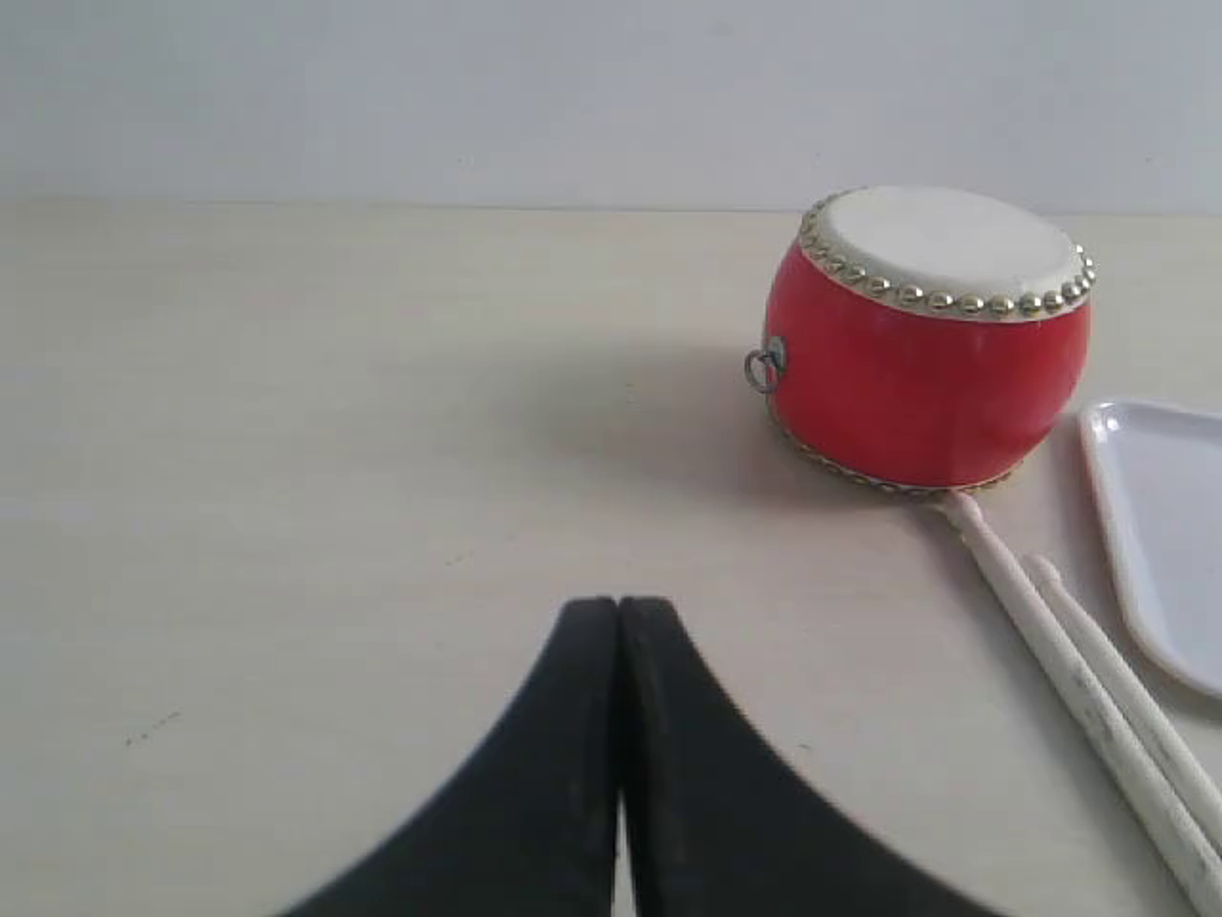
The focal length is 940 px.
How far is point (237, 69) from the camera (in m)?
0.59
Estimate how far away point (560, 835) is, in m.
0.07
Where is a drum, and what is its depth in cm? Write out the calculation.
Pixel: (919, 362)
Opposite edges: (774, 285), (1071, 389)
Size in the image = sqrt((1071 - 774)**2 + (389 - 285)**2) = 315 px
Physical size ~ 13.2 cm
Depth = focal length * physical size / size in the image = 940 * 13.2 / 315 = 39.4 cm
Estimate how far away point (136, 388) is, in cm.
45.8
